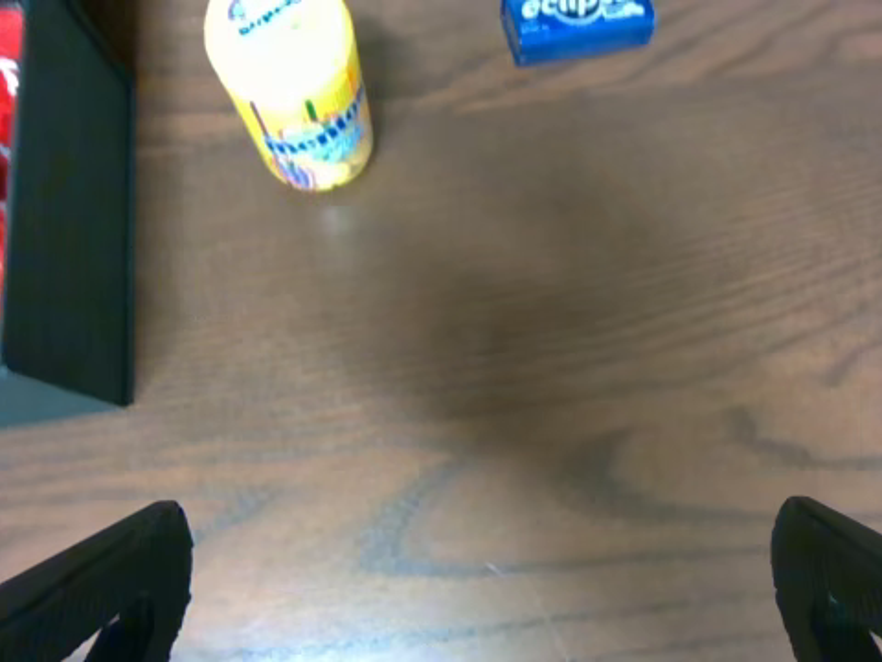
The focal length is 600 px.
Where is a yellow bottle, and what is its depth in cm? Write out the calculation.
Pixel: (280, 43)
Edges: (234, 102), (360, 77)
Span in pixels = sqrt((360 - 234)^2 + (102 - 77)^2) = 128 px
Actual span: about 5.1 cm
Depth = focal length * actual span / span in pixels = 600 * 5.1 / 128 = 23.9 cm
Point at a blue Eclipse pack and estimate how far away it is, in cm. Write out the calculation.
Pixel: (574, 39)
Edges: (508, 33), (651, 33)
Span in pixels = 651 - 508 = 143 px
Actual span: about 7.9 cm
Depth = focal length * actual span / span in pixels = 600 * 7.9 / 143 = 33.1 cm
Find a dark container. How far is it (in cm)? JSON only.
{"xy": [50, 370], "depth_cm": 21.2}
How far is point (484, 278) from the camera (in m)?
0.291
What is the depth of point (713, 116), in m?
0.322
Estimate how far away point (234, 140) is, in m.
0.310
